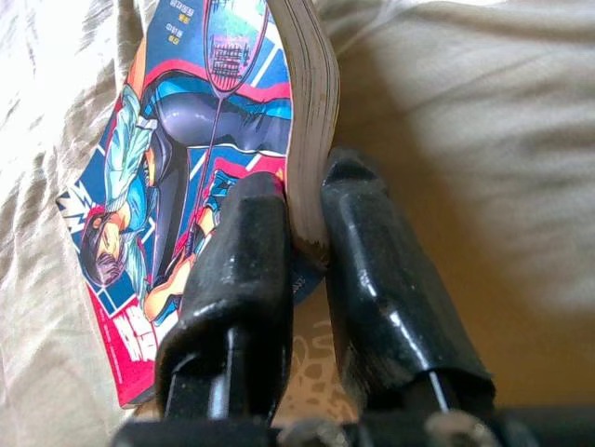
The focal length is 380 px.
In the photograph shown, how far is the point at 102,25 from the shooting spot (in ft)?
0.81

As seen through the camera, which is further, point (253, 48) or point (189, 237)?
point (189, 237)

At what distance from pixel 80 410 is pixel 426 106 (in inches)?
9.82

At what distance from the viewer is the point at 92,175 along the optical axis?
247mm

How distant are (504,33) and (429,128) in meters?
0.03

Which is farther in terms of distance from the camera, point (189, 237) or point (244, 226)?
point (189, 237)

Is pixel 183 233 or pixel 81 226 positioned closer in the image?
pixel 183 233

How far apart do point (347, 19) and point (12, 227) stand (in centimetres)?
29.5

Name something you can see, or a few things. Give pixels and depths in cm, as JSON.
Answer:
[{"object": "comic book", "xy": [200, 140], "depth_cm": 15.2}]

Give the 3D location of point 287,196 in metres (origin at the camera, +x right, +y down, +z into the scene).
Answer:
(-0.001, -0.005, 0.076)

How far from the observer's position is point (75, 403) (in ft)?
0.73

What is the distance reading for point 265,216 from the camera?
65 mm

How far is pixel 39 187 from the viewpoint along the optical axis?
0.901 ft

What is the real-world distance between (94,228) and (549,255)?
250 millimetres

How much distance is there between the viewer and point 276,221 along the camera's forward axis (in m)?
0.07

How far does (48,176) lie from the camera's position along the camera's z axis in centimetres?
27.2

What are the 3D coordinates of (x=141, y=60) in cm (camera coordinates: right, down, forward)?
(-7.6, -8.0, 18.4)

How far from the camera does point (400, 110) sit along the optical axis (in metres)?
0.12
